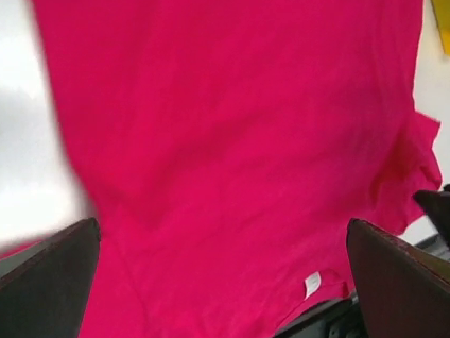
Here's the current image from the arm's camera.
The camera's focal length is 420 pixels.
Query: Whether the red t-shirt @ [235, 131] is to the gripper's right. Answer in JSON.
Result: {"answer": true}
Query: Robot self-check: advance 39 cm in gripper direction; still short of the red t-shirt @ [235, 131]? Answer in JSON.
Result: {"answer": false}
